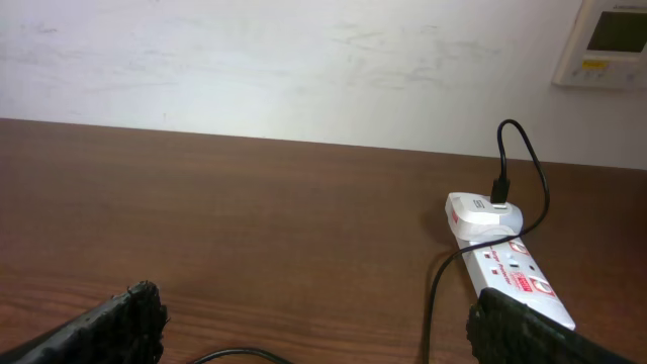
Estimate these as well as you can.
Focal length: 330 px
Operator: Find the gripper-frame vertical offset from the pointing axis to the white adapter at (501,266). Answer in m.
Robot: down: 0.136
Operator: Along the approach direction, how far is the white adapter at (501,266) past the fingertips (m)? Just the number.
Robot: 0.183
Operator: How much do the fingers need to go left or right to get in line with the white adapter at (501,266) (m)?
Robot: right: 0.175
